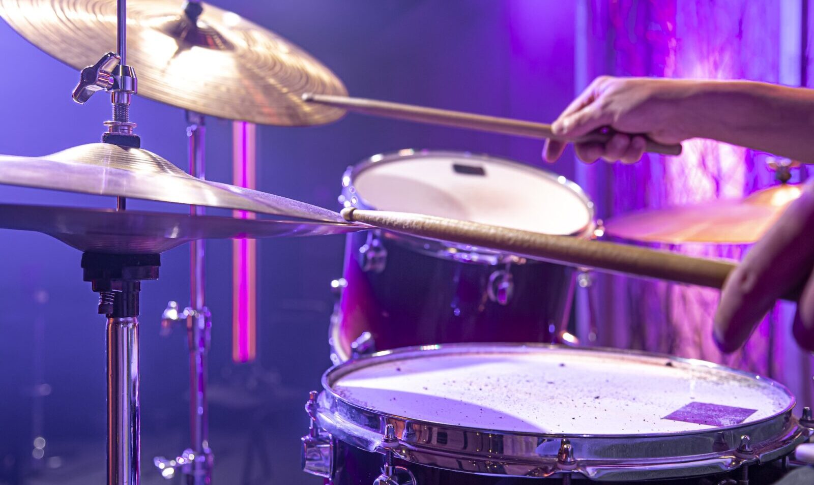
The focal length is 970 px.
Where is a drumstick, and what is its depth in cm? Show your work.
Location: (557, 246)
Edges: (342, 211), (797, 289)
Apparent size = sqrt((797 - 342)^2 + (289 - 211)^2) = 462 px
Actual size ≈ 29.6 cm
Depth = focal length * actual size / apparent size = 970 * 29.6 / 462 = 62.1 cm
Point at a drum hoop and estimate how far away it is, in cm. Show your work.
Location: (545, 464)
Edges: (317, 420), (802, 440)
Apparent size = sqrt((802 - 317)^2 + (440 - 420)^2) = 485 px
Actual size ≈ 38.2 cm
Depth = focal length * actual size / apparent size = 970 * 38.2 / 485 = 76.4 cm
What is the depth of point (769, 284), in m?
0.562
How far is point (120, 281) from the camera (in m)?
0.798
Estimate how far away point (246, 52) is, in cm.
112.2
